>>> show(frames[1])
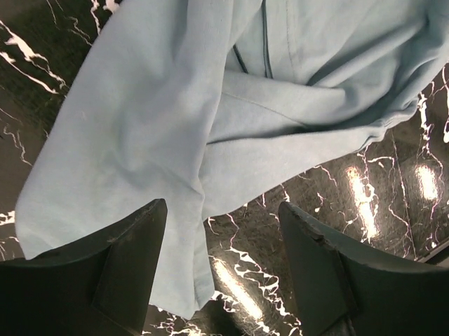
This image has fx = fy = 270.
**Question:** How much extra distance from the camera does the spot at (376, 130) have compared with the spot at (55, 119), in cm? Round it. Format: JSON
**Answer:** {"answer_cm": 4}

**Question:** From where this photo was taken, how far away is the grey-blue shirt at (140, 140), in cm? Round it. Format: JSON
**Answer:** {"answer_cm": 19}

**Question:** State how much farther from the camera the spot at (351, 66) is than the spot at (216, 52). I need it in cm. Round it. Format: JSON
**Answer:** {"answer_cm": 7}

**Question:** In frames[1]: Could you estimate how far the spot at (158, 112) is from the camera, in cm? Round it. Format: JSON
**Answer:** {"answer_cm": 18}

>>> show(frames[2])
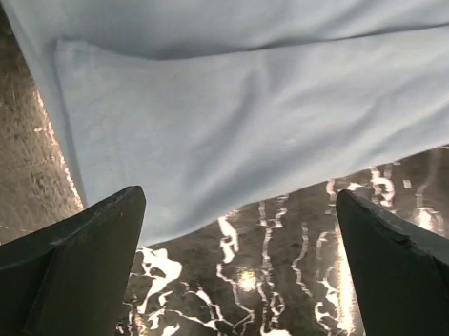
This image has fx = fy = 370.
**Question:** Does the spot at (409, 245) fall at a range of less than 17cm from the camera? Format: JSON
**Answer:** {"answer": true}

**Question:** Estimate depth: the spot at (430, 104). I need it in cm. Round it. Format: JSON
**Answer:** {"answer_cm": 29}

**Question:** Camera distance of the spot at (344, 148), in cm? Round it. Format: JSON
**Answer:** {"answer_cm": 28}

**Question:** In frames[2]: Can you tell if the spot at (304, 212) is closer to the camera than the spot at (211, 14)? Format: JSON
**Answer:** {"answer": false}

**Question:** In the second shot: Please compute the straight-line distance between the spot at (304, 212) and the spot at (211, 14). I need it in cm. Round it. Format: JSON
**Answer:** {"answer_cm": 17}

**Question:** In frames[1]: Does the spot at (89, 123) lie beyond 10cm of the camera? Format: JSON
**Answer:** {"answer": true}

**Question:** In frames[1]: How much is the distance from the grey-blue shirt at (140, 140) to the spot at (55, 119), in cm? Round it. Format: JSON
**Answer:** {"answer_cm": 7}

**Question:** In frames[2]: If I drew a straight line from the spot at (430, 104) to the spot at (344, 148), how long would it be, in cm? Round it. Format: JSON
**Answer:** {"answer_cm": 8}

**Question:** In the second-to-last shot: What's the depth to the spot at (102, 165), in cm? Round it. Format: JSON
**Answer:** {"answer_cm": 20}

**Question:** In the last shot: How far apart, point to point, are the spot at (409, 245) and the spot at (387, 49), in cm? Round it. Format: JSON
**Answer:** {"answer_cm": 21}

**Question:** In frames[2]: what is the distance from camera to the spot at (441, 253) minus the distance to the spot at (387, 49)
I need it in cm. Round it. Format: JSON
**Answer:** {"answer_cm": -18}

